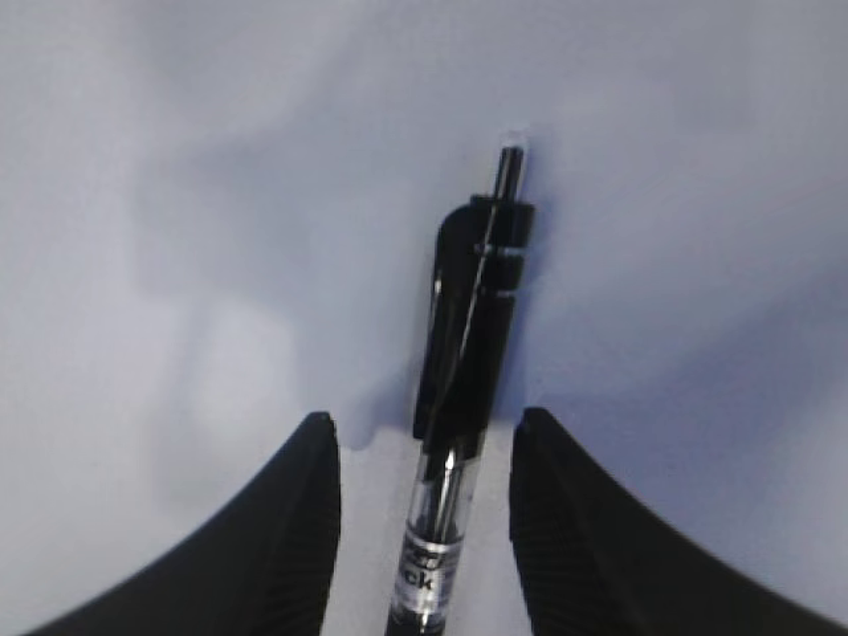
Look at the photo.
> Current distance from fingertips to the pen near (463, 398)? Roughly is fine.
It measures 1 centimetre.
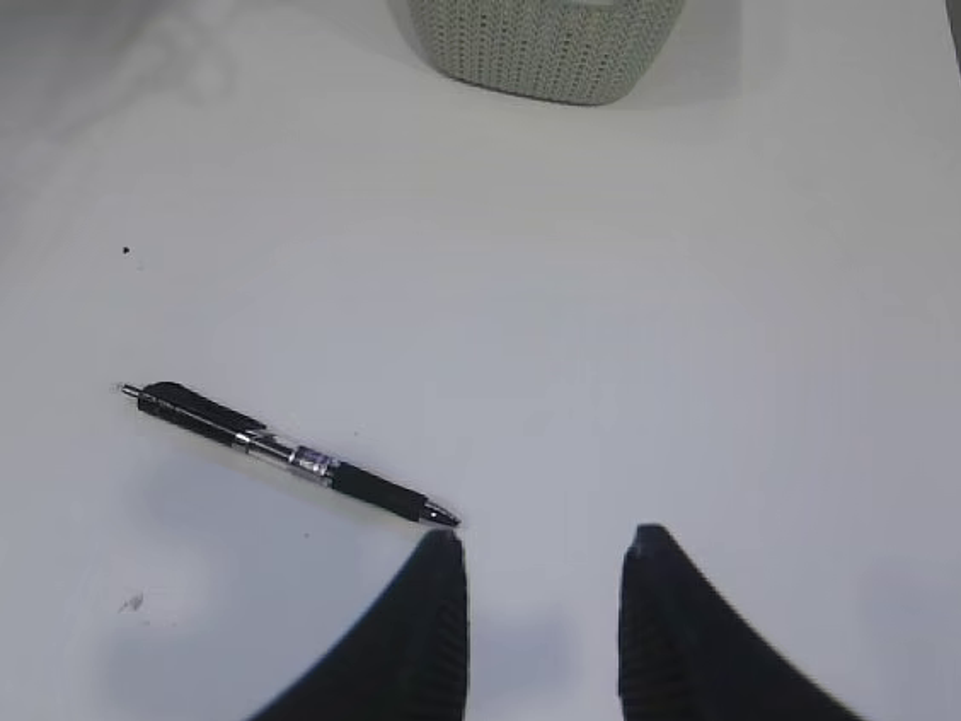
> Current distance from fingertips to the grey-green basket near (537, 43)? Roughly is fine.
It measures 35 centimetres.
